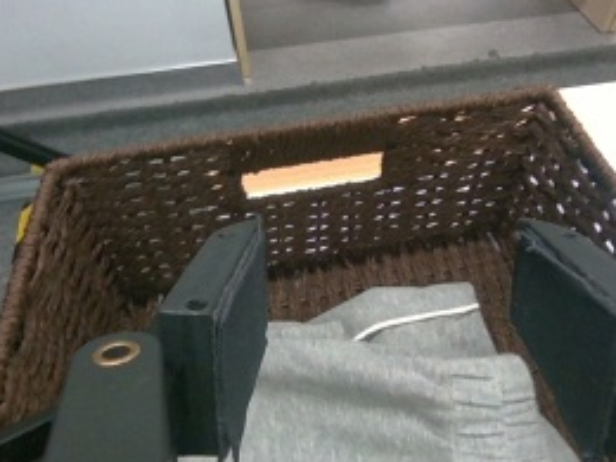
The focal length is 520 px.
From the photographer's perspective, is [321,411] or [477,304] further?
[477,304]

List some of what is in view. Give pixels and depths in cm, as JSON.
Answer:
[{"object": "garment", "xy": [389, 415], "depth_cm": 23.6}]

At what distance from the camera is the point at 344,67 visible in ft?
5.029

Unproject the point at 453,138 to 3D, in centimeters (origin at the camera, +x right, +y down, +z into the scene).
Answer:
(8.1, -5.1, 28.0)

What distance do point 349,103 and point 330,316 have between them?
3.999 feet

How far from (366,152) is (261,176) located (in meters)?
0.154

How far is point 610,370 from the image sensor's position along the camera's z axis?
6.9 centimetres

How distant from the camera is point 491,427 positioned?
0.744ft

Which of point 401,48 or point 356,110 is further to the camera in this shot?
point 401,48

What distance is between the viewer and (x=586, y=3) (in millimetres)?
1605

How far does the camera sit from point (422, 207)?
0.321 meters

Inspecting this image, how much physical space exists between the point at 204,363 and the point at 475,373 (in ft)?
0.630

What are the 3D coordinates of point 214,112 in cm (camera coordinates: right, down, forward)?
(-25.5, -32.8, 144.0)

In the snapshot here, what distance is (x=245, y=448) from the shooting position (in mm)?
240

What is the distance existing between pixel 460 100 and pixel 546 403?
172mm

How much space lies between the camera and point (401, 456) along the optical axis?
229 millimetres

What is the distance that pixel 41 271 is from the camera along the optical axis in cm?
21.7

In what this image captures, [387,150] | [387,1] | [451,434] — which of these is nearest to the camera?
[451,434]
